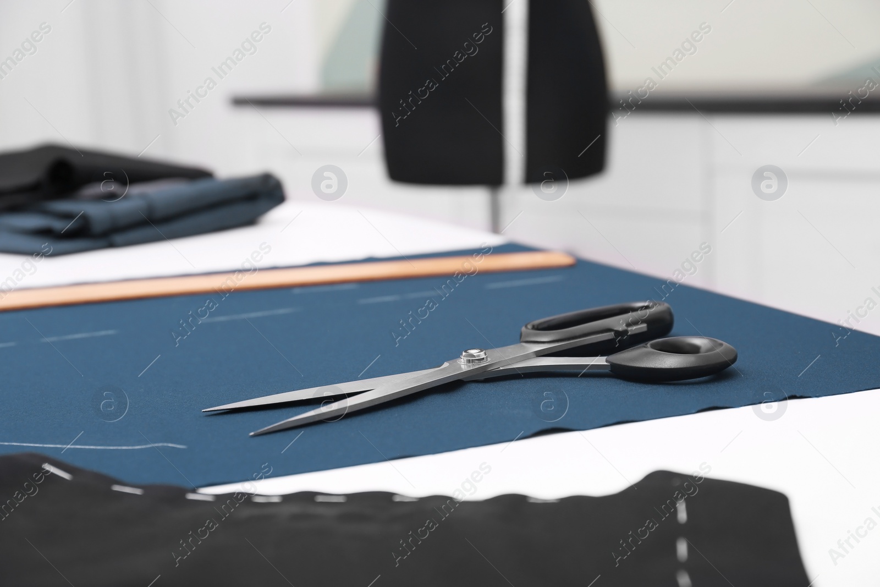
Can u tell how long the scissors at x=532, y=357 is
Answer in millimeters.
~225mm.
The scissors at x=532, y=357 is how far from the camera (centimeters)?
~54.0cm.
